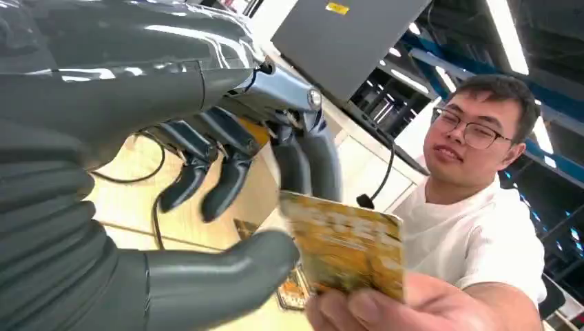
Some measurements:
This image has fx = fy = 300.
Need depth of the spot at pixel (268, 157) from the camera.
71.4 centimeters
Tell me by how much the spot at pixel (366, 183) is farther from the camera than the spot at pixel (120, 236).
18.4 centimeters
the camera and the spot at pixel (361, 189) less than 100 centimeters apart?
yes
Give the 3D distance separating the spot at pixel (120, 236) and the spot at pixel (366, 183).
33.8 centimeters
